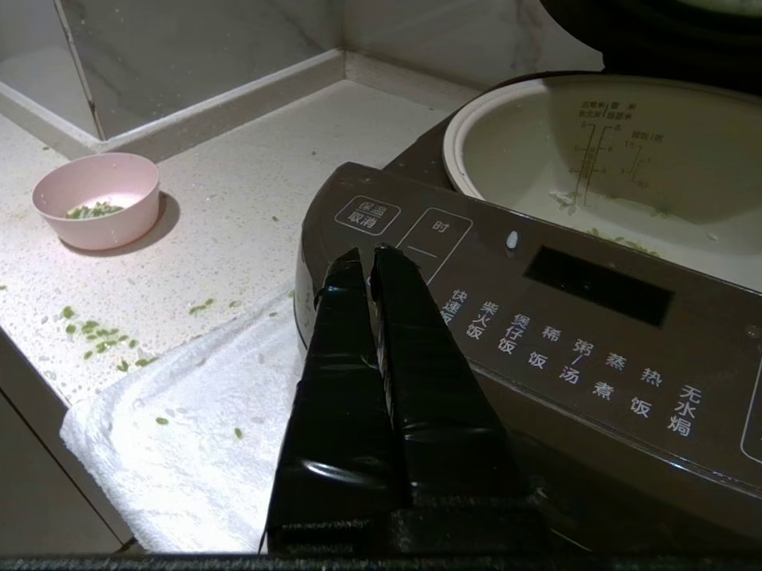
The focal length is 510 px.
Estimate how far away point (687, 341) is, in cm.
15.1
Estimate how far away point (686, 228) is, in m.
0.383
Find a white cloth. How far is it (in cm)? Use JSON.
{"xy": [182, 474], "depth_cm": 32.3}
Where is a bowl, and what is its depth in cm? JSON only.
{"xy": [112, 177], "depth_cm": 54.6}
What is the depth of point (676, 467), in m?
0.128
